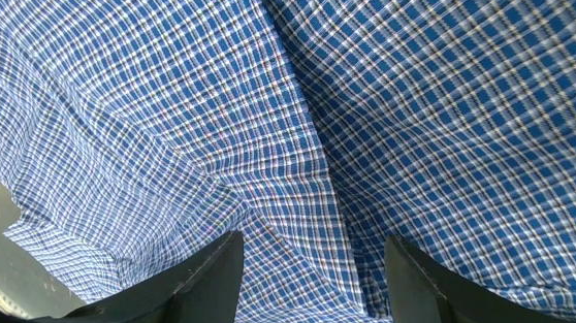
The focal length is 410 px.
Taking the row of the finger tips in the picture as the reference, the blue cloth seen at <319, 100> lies above it.
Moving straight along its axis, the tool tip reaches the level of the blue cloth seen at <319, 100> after 5 cm.
